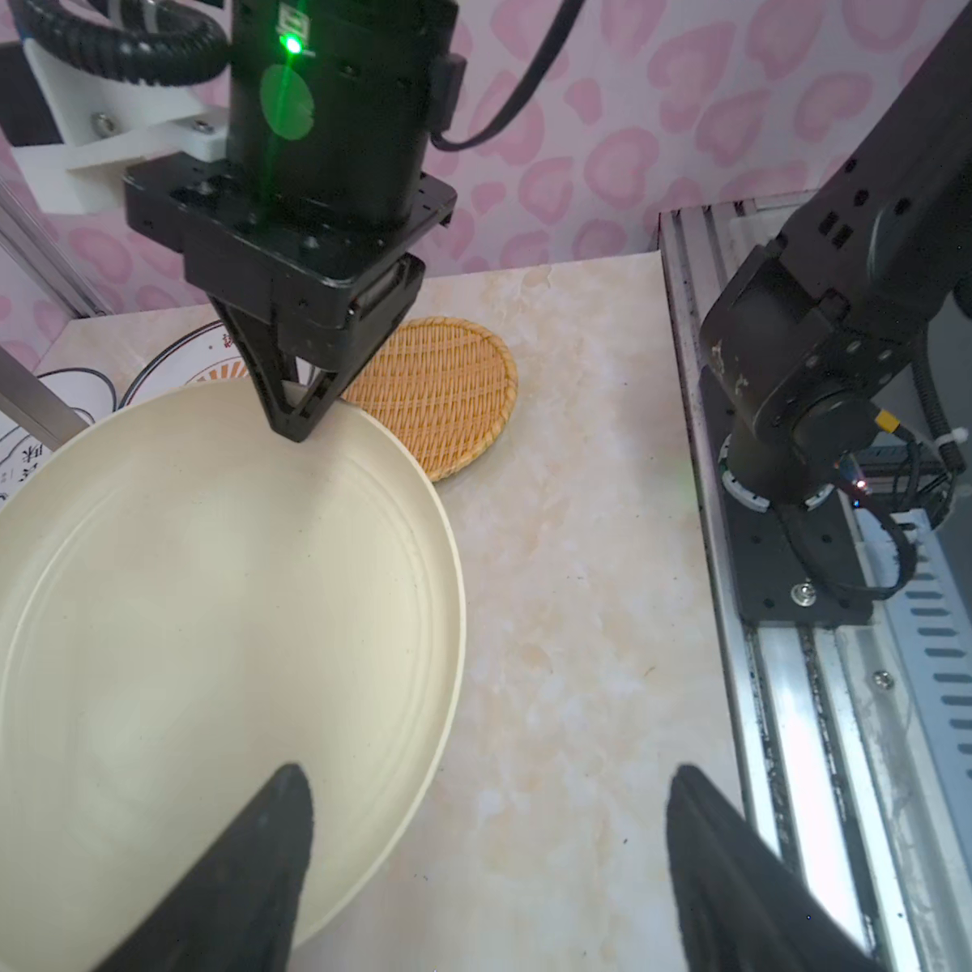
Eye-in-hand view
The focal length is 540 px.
Input: Suppose the cream plate at x=203, y=609 doesn't move. Would the wicker plate at x=435, y=386 have to travel farther from the camera or closer to the camera to reach it?
A: farther B: closer
Output: B: closer
Input: Hey, can you tell whether the gripper is left or right of the wicker plate at x=435, y=386 in this picture?
A: left B: right
Output: B: right
Input: is the wicker plate at x=435, y=386 down or up from the cream plate at x=203, y=609 in the photo? select one
A: down B: up
Output: B: up
Input: Relative position in the image: is the wicker plate at x=435, y=386 right or left of the cream plate at x=203, y=609?
A: right B: left
Output: A: right
